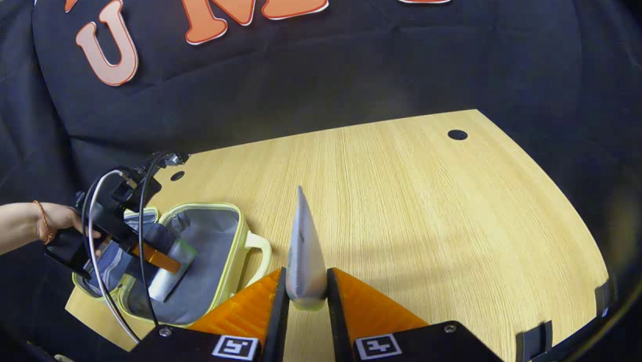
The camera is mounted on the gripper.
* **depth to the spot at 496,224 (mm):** 368
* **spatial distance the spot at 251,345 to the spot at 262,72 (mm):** 662
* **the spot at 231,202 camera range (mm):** 593
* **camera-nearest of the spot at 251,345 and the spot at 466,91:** spot at 251,345
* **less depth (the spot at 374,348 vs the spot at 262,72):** spot at 374,348
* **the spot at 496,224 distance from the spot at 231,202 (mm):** 583
